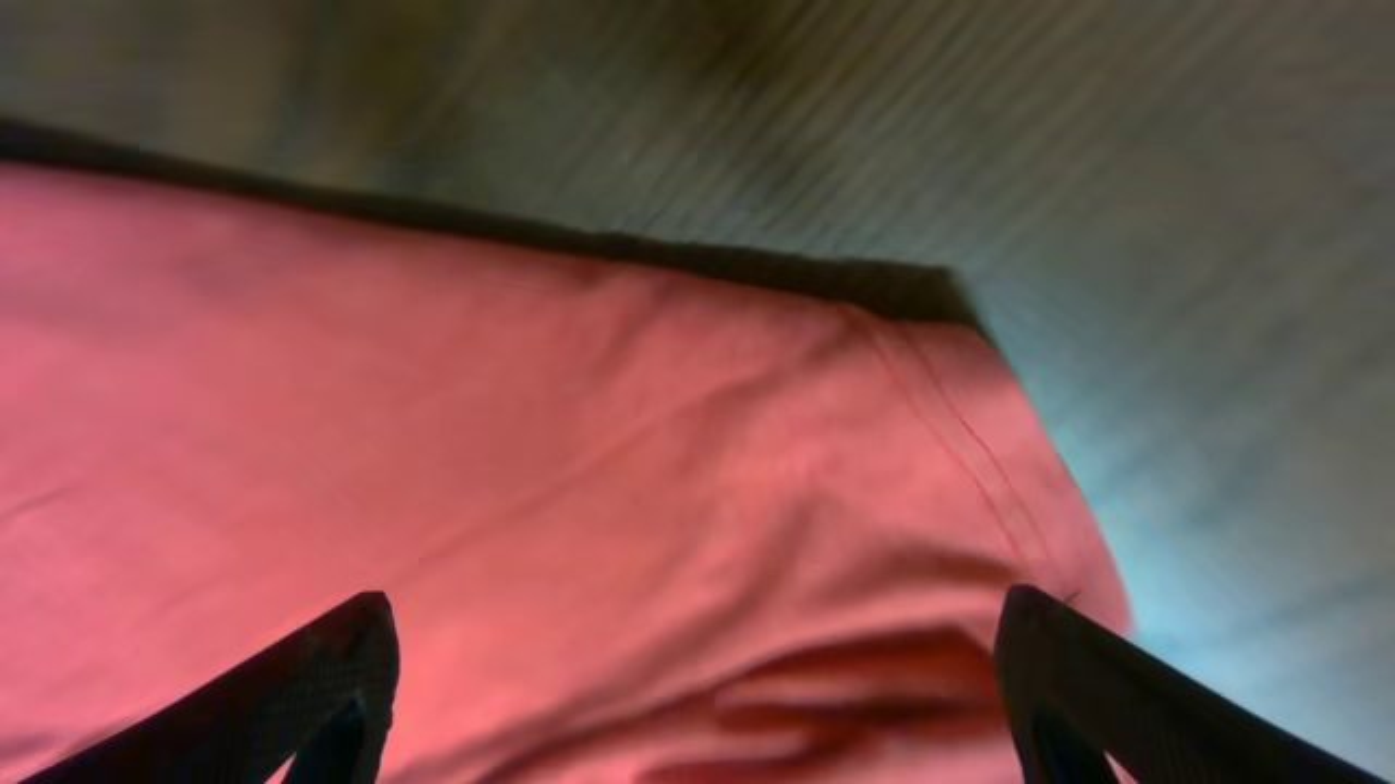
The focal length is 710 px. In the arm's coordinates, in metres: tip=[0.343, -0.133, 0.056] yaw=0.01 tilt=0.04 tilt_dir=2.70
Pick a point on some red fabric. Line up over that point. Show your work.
Red fabric: pixel (694, 493)
Going straight down, the gripper lands at: (704, 428)
Error right in the image: about -0.002 m
Error up in the image: about -0.017 m
Image right, in the arm's axes = (cos(yaw), sin(yaw)) = (cos(0.01), sin(0.01)) = (1.000, 0.010)
Image up, in the arm's axes = (-sin(yaw), cos(yaw)) = (-0.010, 1.000)
Move = error right * image right + error up * image up = -0.002 * (1.000, 0.010) + (-0.017) * (-0.010, 1.000) = (-0.002, -0.017) m
Goal = tip + move = (0.343, -0.133) + (-0.002, -0.017) = (0.341, -0.150) m
Distance to move = sqrt((-0.002)^2 + (-0.017)^2) = 0.017 m
Lined up already (within 0.02 m)? 0.017 < 0.02, so yes
